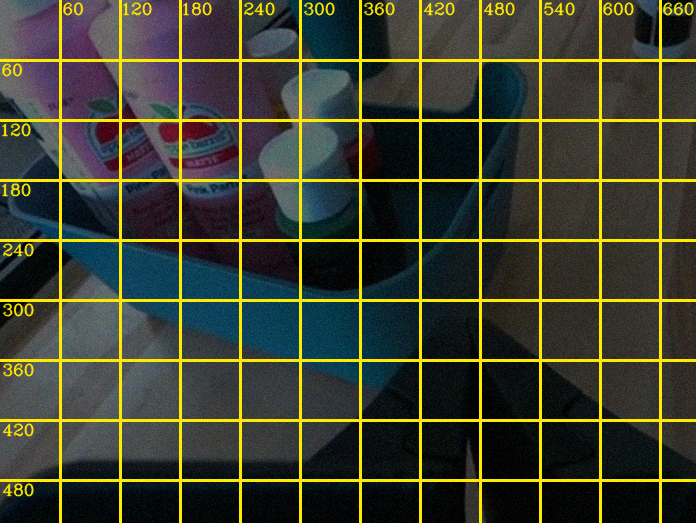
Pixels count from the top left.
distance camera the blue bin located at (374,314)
Looks like 0.181 meters.

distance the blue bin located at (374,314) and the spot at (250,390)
It's about 0.096 meters.

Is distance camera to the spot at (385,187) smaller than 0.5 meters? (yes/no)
yes

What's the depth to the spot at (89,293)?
I'd estimate 0.327 meters.

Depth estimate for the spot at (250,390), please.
It's roughly 0.254 meters from the lens.

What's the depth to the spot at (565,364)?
It's about 0.221 meters away.

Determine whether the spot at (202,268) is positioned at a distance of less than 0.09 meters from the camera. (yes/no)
no

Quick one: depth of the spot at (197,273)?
It's about 0.208 meters away.

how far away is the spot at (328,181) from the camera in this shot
That's 0.189 meters.

